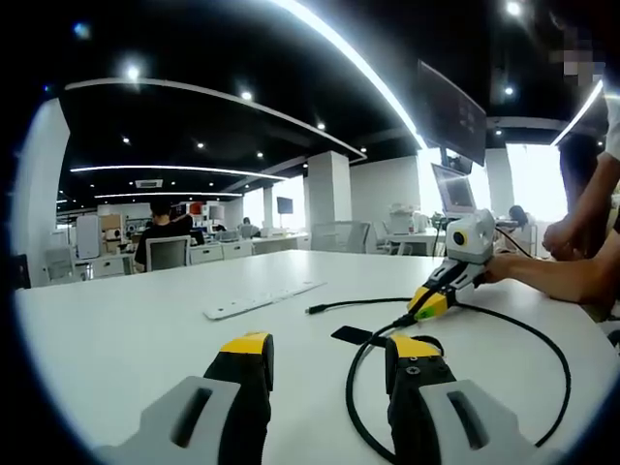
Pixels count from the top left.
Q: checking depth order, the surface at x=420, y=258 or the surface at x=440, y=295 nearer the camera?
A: the surface at x=440, y=295
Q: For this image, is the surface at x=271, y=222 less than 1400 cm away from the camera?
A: yes
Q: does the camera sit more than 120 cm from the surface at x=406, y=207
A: yes
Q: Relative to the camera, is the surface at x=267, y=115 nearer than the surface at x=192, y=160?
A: yes
